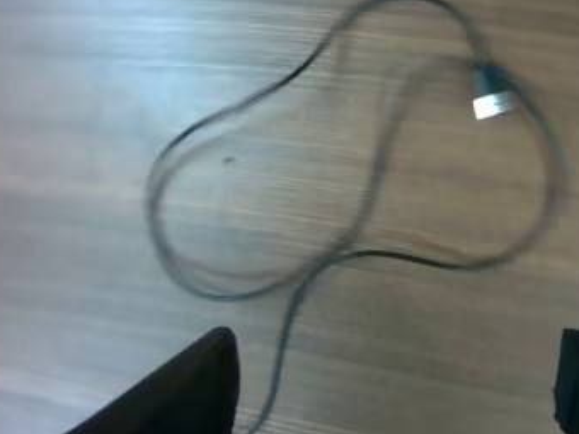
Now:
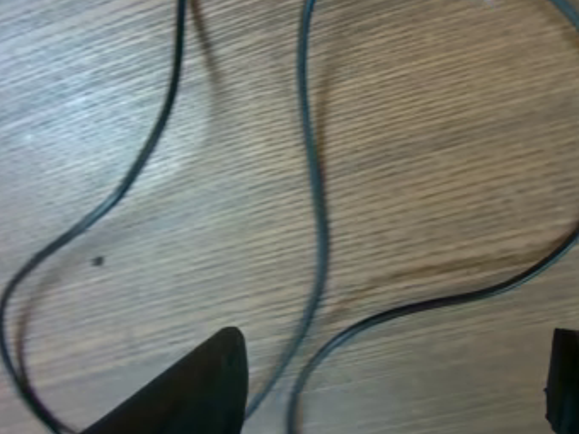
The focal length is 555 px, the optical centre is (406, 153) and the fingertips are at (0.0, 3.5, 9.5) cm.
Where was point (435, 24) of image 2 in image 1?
[468, 111]
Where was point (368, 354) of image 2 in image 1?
[355, 277]
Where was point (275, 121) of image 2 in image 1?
[363, 126]
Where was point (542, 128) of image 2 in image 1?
[506, 191]
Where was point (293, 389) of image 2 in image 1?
[305, 282]
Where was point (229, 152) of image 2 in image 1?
[328, 131]
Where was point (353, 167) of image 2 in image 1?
[393, 168]
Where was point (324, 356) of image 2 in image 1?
[329, 267]
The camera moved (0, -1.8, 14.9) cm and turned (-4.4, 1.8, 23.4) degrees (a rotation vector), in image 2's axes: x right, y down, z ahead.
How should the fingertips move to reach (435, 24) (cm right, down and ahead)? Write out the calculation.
Same point in image 1: (468, 111)
Lens distortion: small
Corrected for the turn = (468, 111) rotated by (4.4, -1.8, -23.4) degrees = (421, 51)
Shift in y = 51 − 24 = 27 px
Pixels from centre = 51 − 153 = -102 px
Depth = (focal length × move down − pixels from centre × move ahead) ÷ shift = (555 × (-1.8) − (-102) × 14.9) ÷ 27 = (-999 − (-1519.8)) ÷ 27 = 520.8 ÷ 27 = 19.3 cm
Right of the camera = (x − centre x) × depth ÷ focal length = (435 − 406) × 19.3 ÷ 555 = 1.0 cm
Down from the camera = (y − centre y) × depth ÷ focal length = (24 − 153) × 19.3 ÷ 555 = -4.5 cm
From the fingertips = (right, down, depth) − fingertips = (1.0, -4.5, 19.3) − (0.0, 3.5, 9.5) = (1.0, -8.0, 9.8) cm
Between the fingers? no
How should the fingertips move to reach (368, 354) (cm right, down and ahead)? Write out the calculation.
Same point in image 1: (355, 277)
Lens distortion: small
Corrected for the turn = (355, 277) rotated by (4.4, -1.8, -23.4) degrees = (383, 248)
Shift in y = 248 − 354 = -106 px
Pixels from centre = 248 − 153 = 95 px
Depth = (focal length × move down − pixels from centre × move ahead) ÷ shift = (555 × (-1.8) − 95 × 14.9) ÷ (-106) = (-999 − 1415.5) ÷ (-106) = -2414.5 ÷ (-106) = 22.8 cm
Right of the camera = (x − centre x) × depth ÷ focal length = (368 − 406) × 22.8 ÷ 555 = -1.6 cm
Down from the camera = (y − centre y) × depth ÷ focal length = (354 − 153) × 22.8 ÷ 555 = 8.3 cm
From the fingertips = (right, down, depth) − fingertips = (-1.6, 8.3, 22.8) − (0.0, 3.5, 9.5) = (-1.6, 4.8, 13.3) cm
Between the fingers? no
